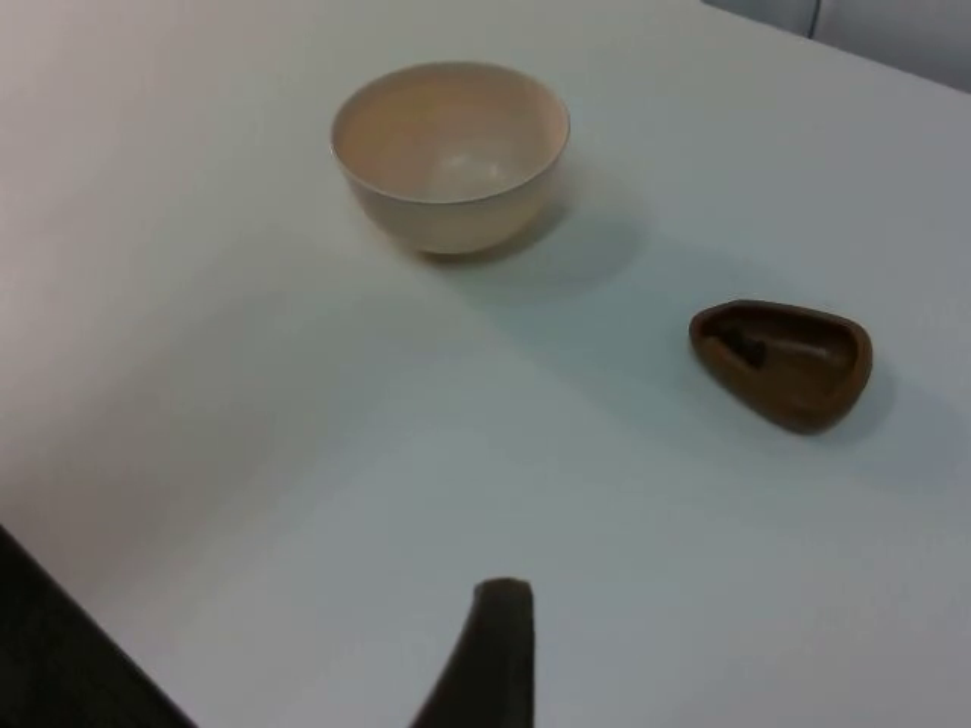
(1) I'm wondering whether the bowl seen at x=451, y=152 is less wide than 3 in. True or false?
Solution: false
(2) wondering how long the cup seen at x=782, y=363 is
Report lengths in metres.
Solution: 0.095 m
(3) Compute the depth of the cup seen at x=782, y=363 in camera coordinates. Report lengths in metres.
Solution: 0.509 m
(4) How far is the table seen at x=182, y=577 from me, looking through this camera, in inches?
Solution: 17.3 in
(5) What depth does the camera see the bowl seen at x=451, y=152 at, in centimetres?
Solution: 63.0 cm
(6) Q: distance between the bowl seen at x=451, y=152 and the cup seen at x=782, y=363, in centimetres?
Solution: 26.6 cm
